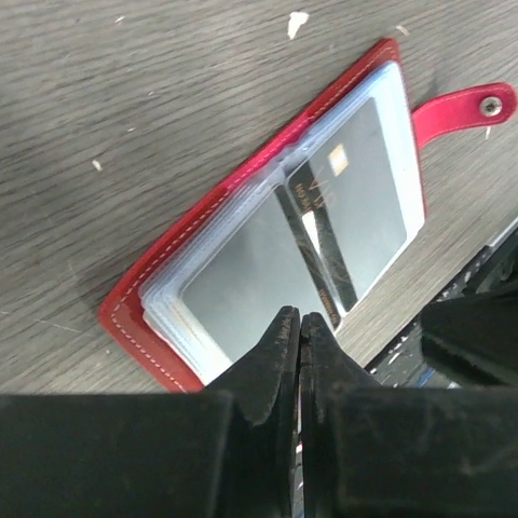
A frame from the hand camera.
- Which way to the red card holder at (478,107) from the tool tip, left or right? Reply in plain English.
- Looks like right.
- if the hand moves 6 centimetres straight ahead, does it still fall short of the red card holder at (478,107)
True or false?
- True.
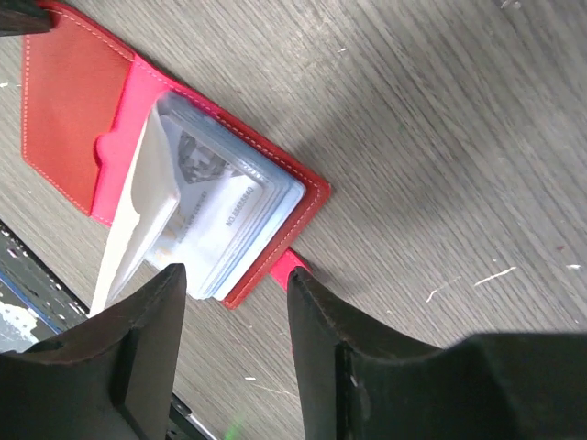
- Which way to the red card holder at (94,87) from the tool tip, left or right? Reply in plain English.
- Looks like left.
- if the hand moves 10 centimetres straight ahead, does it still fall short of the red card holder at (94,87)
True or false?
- False.
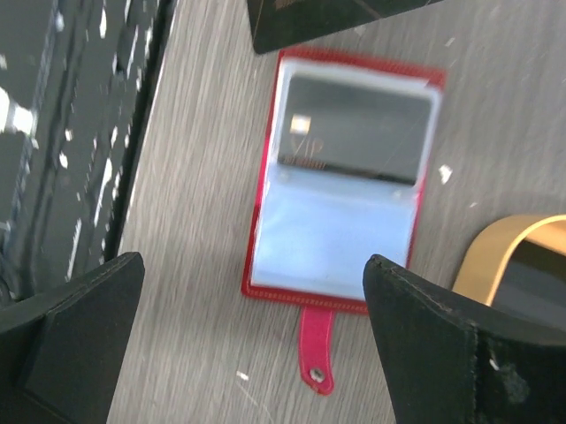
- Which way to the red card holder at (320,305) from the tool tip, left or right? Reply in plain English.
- Looks like right.
